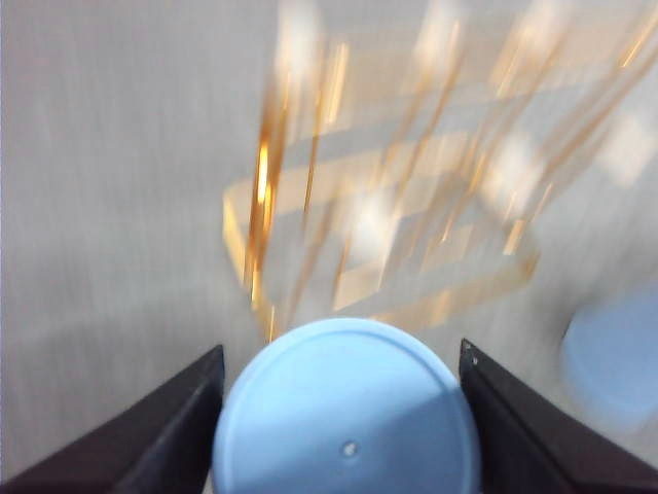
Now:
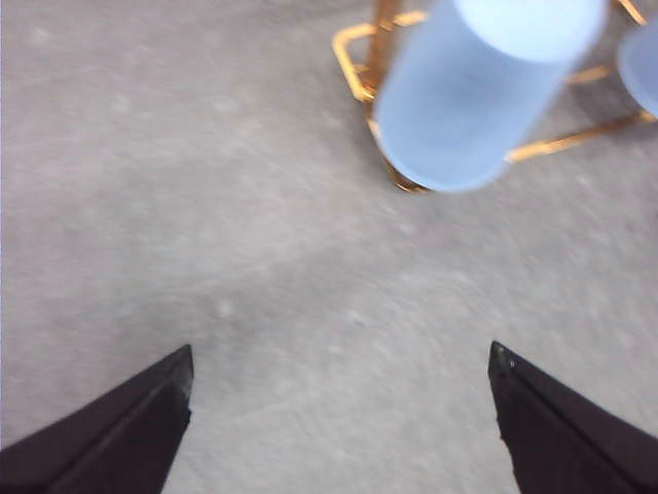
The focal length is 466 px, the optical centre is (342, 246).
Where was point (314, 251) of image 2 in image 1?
hidden
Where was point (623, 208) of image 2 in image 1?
hidden
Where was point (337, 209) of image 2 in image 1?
hidden
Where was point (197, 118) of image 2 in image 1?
[67, 308]
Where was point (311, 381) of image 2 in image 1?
out of view
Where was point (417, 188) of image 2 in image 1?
hidden
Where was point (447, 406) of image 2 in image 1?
out of view
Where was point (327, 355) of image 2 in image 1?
out of view
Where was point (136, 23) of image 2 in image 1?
[8, 206]
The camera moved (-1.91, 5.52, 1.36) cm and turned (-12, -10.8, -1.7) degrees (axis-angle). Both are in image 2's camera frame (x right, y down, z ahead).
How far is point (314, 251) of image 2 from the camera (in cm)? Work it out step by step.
Same point in image 1: hidden, so can't triangulate
Depth by eye ≈ 29.6 cm
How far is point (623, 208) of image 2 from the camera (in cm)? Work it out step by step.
Same point in image 1: hidden, so can't triangulate
Depth by eye ≈ 31.9 cm
